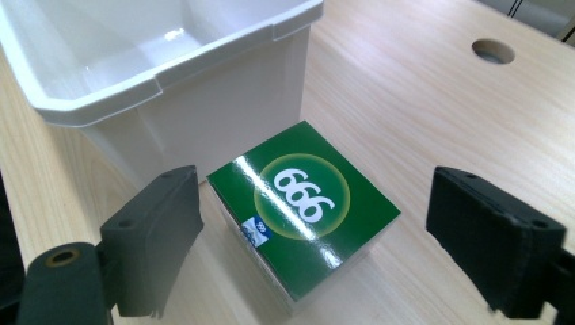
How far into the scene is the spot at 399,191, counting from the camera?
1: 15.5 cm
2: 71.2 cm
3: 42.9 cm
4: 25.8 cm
4: 25.8 cm
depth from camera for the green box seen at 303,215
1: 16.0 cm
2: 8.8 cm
1: 16.0 cm
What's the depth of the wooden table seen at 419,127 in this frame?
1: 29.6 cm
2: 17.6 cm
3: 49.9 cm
1: 29.6 cm
